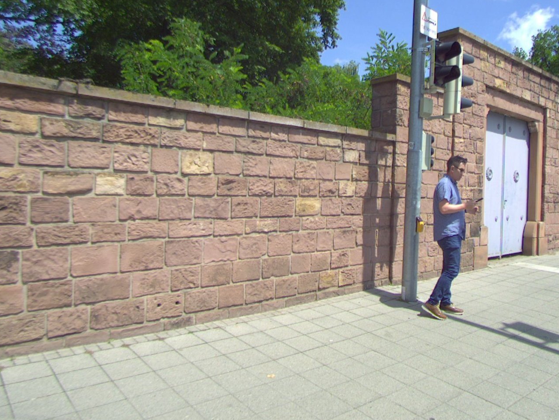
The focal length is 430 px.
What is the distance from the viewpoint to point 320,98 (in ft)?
28.3

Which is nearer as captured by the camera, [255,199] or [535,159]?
[255,199]

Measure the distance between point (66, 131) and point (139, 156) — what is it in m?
0.61

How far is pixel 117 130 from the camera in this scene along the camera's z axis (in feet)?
12.6

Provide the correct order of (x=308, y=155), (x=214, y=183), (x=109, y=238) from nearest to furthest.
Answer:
(x=109, y=238), (x=214, y=183), (x=308, y=155)

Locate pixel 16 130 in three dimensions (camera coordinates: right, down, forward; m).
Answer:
(-1.99, -0.58, 3.37)

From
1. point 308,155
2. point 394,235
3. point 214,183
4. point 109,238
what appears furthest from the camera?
point 394,235

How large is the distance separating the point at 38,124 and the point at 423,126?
513 centimetres

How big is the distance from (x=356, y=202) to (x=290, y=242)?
3.96 ft

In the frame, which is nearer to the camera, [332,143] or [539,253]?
[332,143]

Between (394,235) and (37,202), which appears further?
(394,235)

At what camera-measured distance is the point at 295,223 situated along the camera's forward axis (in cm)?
512

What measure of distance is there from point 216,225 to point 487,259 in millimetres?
5594

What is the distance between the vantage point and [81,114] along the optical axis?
3.66m

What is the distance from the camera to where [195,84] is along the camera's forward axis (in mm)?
5308

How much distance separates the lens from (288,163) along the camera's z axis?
4.99 metres

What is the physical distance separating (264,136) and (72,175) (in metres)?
2.00

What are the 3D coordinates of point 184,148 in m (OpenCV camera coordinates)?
(-0.92, -0.58, 4.23)

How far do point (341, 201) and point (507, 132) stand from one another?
522cm

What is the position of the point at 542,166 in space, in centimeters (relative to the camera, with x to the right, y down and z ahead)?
(582, -91, 936)

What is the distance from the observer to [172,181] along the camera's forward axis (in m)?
4.16

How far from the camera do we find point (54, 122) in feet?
11.4

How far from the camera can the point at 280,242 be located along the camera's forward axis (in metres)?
5.00
